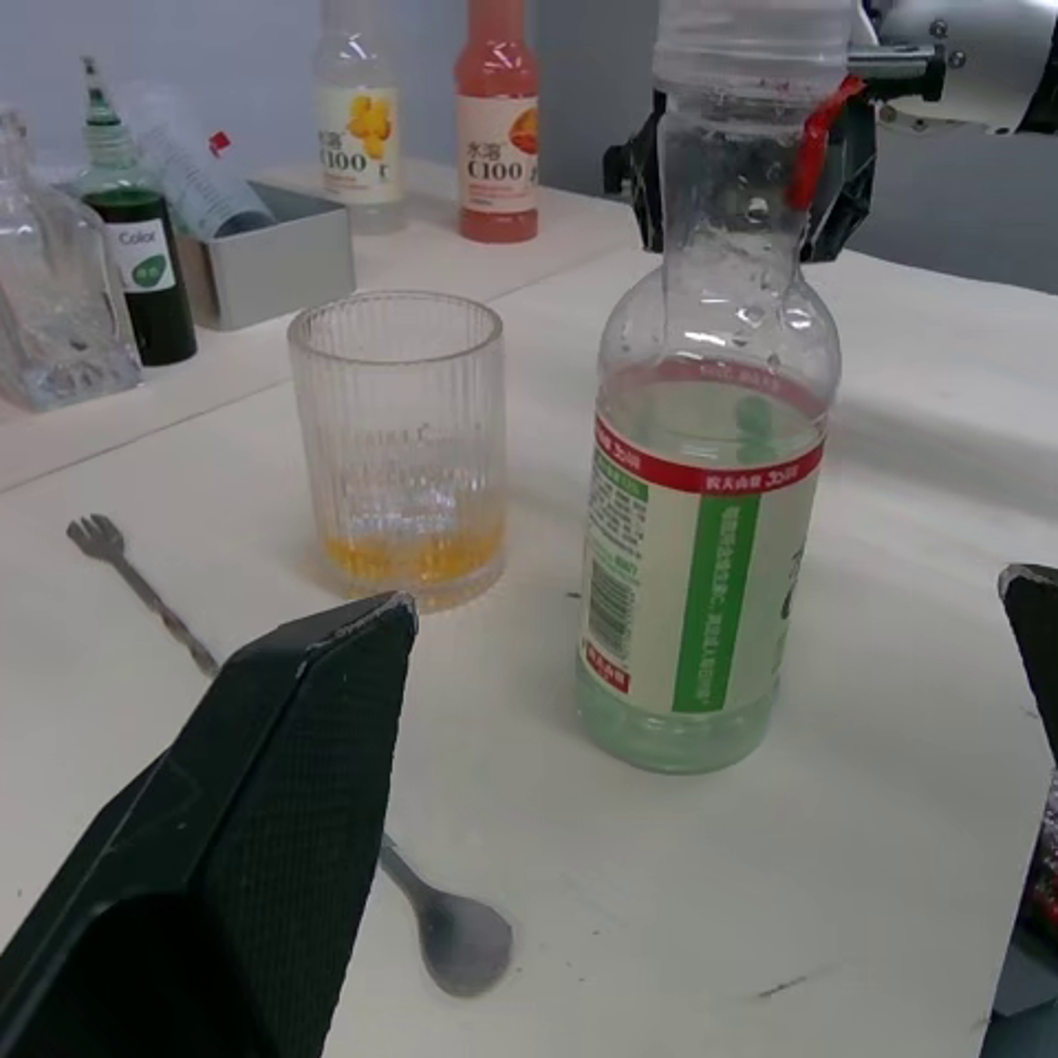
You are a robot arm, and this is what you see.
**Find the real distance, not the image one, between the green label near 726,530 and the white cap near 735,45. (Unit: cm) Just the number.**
10.4

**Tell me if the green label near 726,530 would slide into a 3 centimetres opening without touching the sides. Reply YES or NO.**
YES

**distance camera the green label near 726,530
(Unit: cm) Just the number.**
21.2

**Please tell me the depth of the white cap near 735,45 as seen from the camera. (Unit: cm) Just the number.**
16.9

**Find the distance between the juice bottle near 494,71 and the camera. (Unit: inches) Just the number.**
24.7

